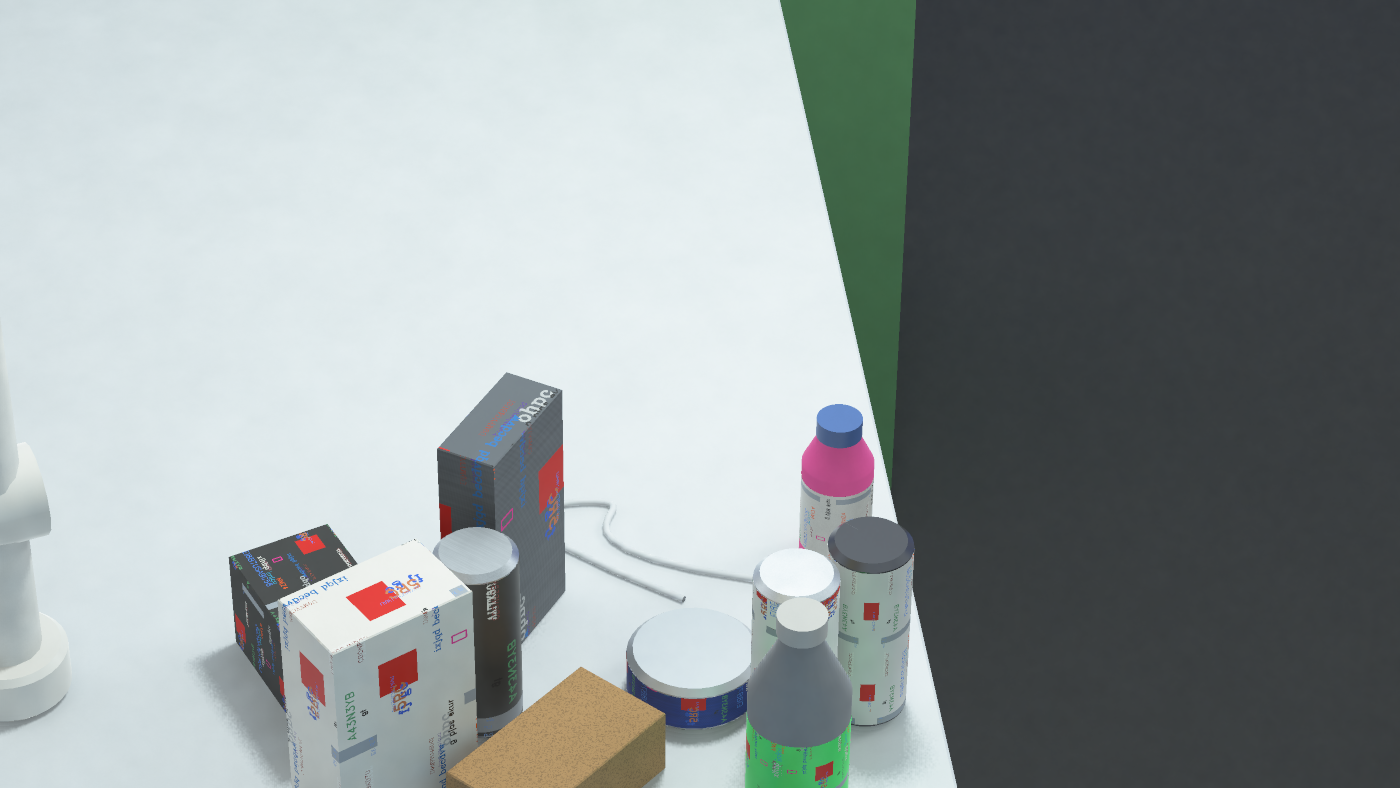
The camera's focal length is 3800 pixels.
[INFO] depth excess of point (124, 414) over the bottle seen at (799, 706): 44cm
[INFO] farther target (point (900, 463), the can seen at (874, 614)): point (900, 463)
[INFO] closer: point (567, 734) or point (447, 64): point (567, 734)
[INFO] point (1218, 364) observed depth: 407cm
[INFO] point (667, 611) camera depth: 242cm
